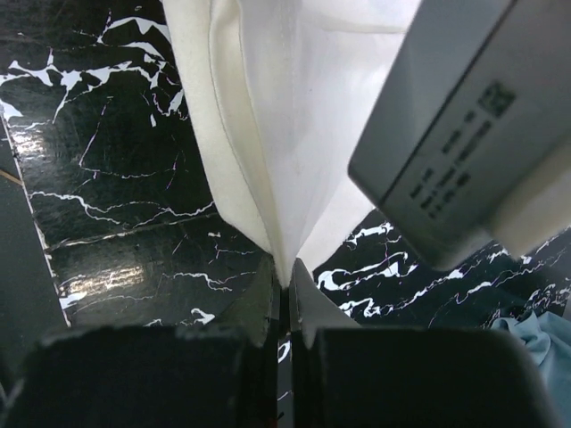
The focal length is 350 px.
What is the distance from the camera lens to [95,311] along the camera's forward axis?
201 millimetres

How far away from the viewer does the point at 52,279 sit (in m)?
0.185

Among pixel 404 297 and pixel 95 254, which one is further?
pixel 404 297

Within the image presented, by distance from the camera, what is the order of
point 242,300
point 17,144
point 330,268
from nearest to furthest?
point 242,300, point 17,144, point 330,268

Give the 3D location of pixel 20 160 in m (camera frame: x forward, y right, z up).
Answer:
(0.162, -0.126, 0.027)

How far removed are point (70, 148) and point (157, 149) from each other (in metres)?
0.041

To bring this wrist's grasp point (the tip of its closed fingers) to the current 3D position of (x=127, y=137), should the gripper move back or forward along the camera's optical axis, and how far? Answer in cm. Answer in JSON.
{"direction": "forward", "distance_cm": 3.2}

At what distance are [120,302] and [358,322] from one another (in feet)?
0.576

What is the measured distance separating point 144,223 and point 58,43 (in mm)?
95

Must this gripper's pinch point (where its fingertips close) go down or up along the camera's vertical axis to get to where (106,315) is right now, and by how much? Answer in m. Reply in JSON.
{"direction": "down", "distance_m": 0.038}

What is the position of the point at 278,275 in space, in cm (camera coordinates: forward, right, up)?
(12.5, -0.4, -2.0)

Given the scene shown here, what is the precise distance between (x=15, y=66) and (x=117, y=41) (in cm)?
4.4

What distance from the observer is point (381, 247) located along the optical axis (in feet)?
1.017

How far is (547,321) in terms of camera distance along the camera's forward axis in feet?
1.836

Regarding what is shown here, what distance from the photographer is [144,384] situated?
3.0cm

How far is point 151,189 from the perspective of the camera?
19.6 cm

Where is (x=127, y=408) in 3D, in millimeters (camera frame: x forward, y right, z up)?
(29, -14, -16)

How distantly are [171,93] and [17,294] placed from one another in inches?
5.48

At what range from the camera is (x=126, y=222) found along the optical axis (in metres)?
0.195

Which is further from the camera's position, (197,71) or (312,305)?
(197,71)

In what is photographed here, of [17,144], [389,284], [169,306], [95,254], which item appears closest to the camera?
[17,144]

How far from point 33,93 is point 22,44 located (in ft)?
0.065

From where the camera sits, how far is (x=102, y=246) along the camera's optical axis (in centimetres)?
19.2

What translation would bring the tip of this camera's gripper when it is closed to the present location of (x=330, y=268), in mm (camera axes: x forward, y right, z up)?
(137, 36, -22)

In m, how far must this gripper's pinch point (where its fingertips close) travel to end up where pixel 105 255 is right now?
0.111

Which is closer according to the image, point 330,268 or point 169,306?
point 169,306

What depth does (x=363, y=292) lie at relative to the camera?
1.039 ft
